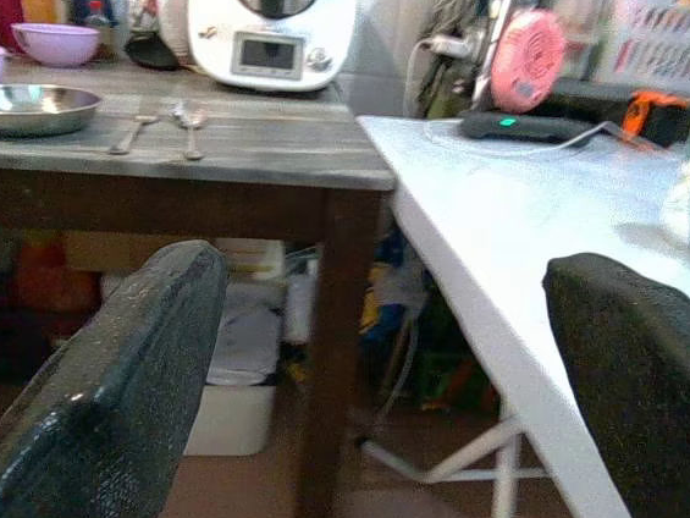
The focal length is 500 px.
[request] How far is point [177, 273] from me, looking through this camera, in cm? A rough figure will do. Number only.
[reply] 8
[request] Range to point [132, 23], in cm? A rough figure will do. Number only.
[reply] 99
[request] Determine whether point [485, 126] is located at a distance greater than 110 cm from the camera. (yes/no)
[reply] No.
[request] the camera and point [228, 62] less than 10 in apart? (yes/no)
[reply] No.
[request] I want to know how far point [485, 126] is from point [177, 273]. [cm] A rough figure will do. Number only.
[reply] 71
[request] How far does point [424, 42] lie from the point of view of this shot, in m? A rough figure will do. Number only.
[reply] 0.91
